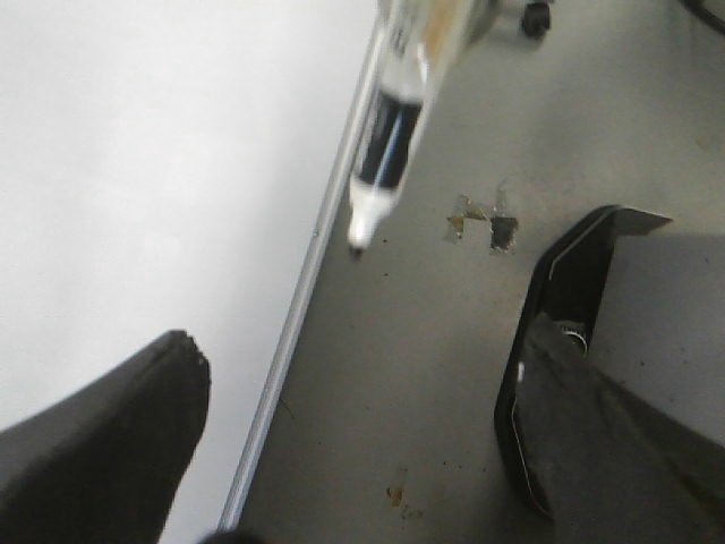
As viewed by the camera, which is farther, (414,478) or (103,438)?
(414,478)

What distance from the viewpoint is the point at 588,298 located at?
2.939ft

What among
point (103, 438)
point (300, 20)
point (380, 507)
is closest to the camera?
point (103, 438)

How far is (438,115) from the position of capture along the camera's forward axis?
1111 millimetres

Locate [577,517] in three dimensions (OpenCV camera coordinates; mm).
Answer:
(35, 44, 91)

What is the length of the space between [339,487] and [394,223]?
1.659ft

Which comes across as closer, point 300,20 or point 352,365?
point 300,20

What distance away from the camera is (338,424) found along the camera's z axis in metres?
1.051

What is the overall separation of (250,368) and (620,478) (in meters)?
0.376

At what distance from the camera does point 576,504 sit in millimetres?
92

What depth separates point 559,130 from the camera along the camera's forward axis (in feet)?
3.533

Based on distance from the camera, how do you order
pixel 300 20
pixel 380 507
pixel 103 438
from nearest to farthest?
pixel 103 438 → pixel 300 20 → pixel 380 507

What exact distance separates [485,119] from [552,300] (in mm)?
385

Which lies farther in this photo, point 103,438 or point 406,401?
point 406,401

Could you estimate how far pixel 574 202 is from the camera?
3.453 feet

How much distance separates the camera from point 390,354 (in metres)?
1.059

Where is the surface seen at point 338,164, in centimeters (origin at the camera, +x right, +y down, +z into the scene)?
(-1.9, -6.2, 42.3)

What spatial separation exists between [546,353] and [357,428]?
997 mm

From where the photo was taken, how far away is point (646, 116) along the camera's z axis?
3.476 ft

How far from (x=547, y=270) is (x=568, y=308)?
0.092 m

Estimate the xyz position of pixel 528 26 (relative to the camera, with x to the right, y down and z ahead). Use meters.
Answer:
(0.325, -0.434, 1.103)

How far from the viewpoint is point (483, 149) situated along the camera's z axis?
109.1 centimetres

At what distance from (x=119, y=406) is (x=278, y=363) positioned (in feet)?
1.157
